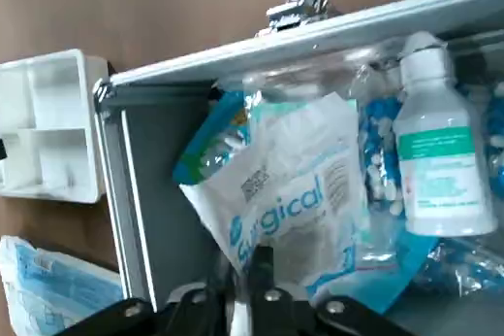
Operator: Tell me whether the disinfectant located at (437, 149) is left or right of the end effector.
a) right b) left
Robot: a
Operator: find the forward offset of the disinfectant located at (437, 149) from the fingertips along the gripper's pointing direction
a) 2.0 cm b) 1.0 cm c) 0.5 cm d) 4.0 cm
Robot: d
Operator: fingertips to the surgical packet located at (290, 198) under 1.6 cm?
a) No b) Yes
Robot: a
